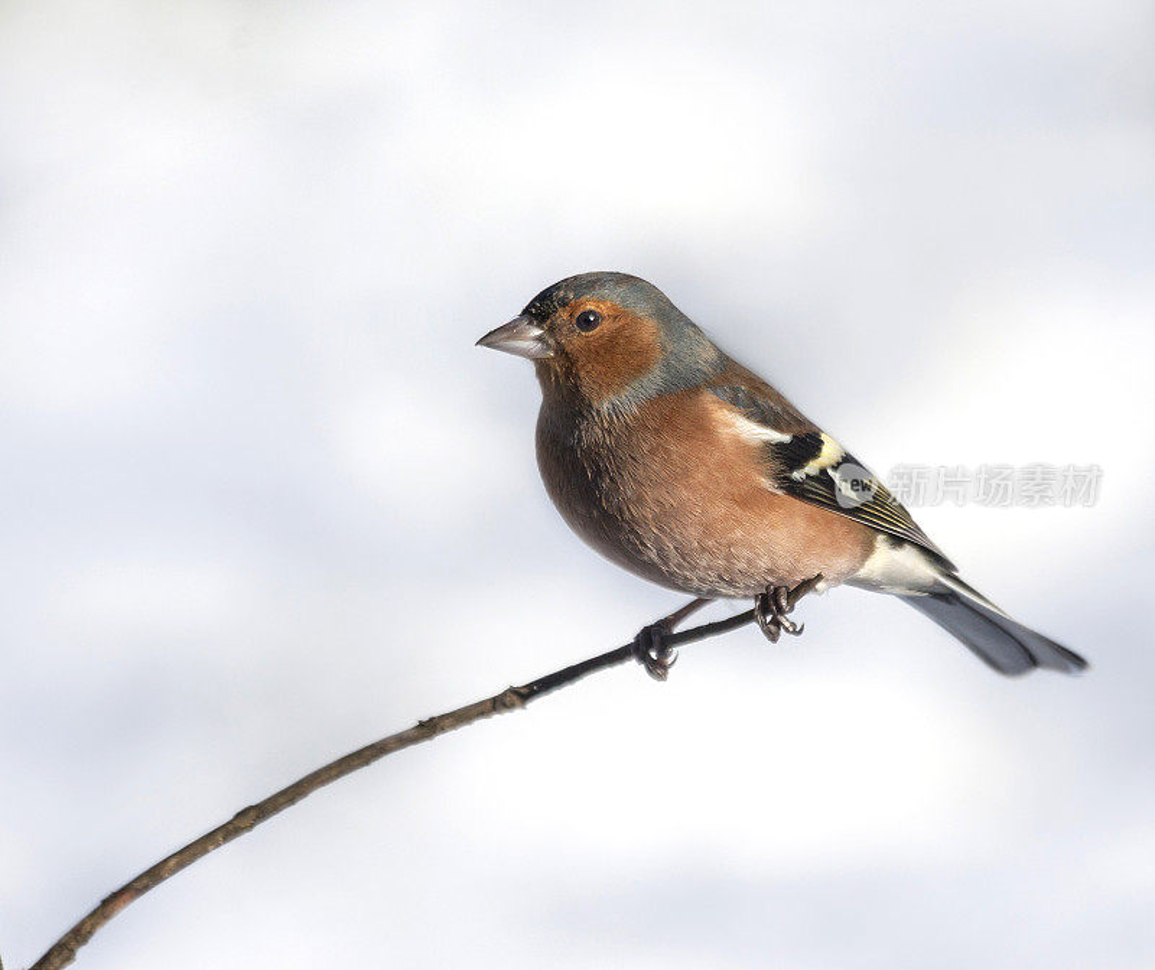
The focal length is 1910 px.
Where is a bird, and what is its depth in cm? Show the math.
Position in the image: (721, 475)
Opposite edges: (500, 328), (1080, 670)
Span in the image = √((1080 − 500)² + (670 − 328)²) = 673 px
Actual span ≈ 14.0 cm
Distance = focal length × actual span ÷ span in the image = 1910 × 14.0 ÷ 673 = 39.7 cm
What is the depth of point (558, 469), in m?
0.391
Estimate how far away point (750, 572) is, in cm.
38.1
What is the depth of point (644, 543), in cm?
37.2
